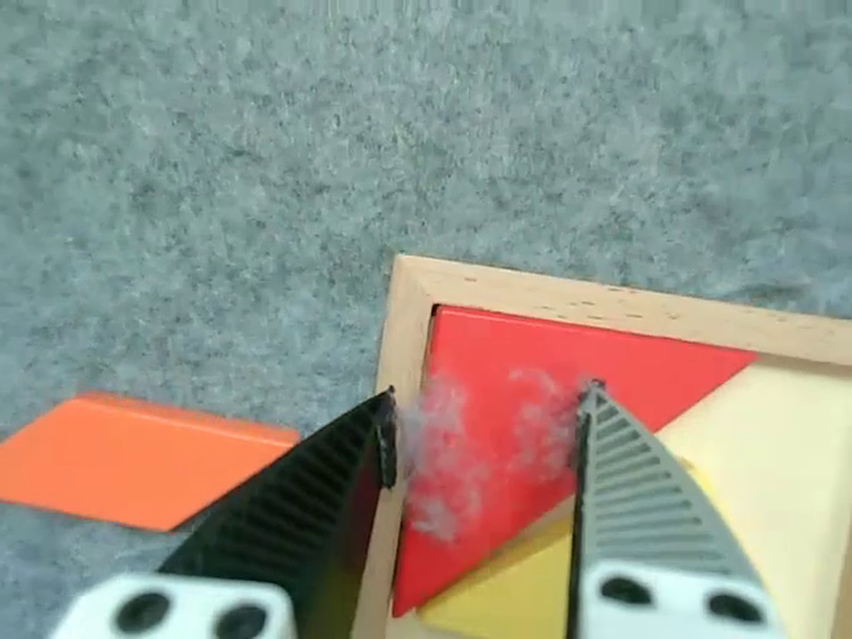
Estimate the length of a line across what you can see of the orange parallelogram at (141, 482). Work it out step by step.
Actual size ≈ 2.6 cm
Edges: (133, 525), (156, 404)
Size in pixels = √((156 - 133)² + (525 - 404)²) = 123 px
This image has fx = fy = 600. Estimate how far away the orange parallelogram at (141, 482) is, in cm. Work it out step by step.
Depth = focal length · actual size / size in pixels = 600 · 2.6 / 123 = 12.7 cm
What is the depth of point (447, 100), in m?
0.137
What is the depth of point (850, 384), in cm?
13.8
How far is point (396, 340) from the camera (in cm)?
13.6
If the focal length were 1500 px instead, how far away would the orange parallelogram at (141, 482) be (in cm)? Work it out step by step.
Depth = focal length · actual size / size in pixels = 1500 · 2.6 / 123 = 31.7 cm
